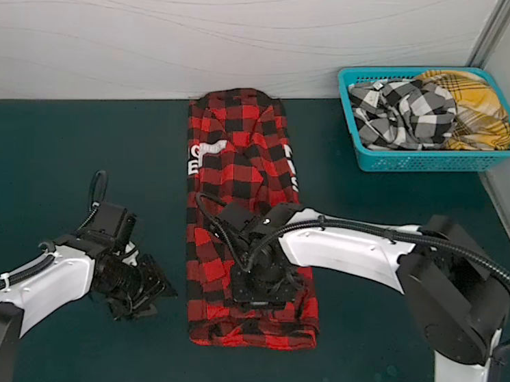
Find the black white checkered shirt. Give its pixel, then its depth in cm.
(398, 113), 111.5 cm
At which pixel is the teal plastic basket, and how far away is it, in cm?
(348, 76), 117.1 cm
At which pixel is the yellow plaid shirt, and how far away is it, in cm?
(482, 121), 105.2 cm
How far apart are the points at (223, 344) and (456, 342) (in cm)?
43.8
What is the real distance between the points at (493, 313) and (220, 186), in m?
0.61
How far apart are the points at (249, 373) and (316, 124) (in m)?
0.64
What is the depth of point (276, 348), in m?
0.85
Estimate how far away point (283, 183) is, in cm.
107.0
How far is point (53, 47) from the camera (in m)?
1.17
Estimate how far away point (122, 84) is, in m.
1.24
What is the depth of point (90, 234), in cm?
74.4
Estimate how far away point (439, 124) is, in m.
1.05
